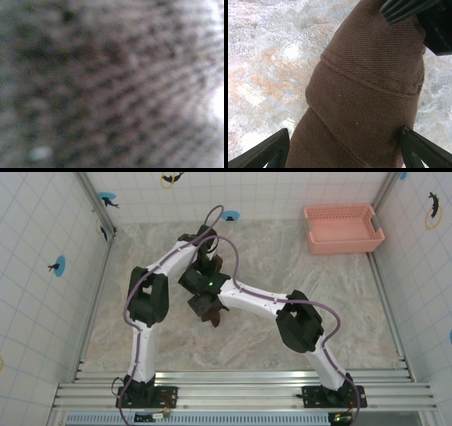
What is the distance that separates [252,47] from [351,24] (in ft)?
0.415

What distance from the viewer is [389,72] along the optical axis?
0.296 ft

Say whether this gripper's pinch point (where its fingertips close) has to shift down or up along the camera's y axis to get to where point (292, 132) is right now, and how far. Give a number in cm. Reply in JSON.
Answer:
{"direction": "down", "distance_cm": 2.3}

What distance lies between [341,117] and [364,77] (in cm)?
3.2

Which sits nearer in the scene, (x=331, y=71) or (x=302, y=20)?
(x=331, y=71)

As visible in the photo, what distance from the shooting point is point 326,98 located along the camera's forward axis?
0.102 m

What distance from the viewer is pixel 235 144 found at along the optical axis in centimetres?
15.4

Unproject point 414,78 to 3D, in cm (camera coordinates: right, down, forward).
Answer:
(4.9, -0.4, 9.3)

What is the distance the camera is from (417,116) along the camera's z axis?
18.7 cm

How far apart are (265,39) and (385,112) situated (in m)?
0.157

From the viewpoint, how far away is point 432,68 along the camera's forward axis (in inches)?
7.59

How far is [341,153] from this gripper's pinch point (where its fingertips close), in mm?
15

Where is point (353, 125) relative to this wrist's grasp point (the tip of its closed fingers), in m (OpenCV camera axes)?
(0.006, -0.006, 0.001)

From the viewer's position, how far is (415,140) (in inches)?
2.90

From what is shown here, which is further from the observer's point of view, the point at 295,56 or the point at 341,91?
the point at 295,56

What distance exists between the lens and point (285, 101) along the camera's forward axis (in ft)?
0.535

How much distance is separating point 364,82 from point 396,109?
0.028 metres

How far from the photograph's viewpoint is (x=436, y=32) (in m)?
0.076

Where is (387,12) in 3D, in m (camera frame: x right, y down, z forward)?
(0.024, -0.038, 0.072)

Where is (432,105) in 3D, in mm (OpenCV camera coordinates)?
(128, 30, 191)

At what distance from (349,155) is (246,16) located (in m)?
0.186

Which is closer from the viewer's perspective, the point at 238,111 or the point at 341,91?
the point at 341,91

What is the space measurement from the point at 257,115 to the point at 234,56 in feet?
0.242

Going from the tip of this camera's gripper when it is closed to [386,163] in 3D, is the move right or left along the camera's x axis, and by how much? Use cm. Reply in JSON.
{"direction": "right", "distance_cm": 2.9}

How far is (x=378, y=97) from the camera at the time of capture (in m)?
0.091
